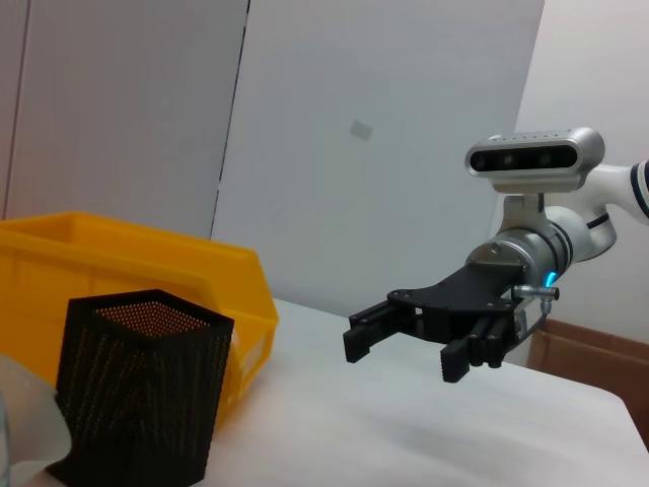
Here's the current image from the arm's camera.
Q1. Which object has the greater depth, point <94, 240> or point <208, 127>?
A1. Point <208, 127> is deeper.

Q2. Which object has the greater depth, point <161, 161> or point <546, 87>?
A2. Point <546, 87> is deeper.

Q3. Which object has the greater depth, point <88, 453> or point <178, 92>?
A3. Point <178, 92> is deeper.

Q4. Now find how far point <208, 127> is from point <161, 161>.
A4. I'd say 11.7cm.

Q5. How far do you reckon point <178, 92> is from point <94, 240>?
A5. Approximately 26.4cm.

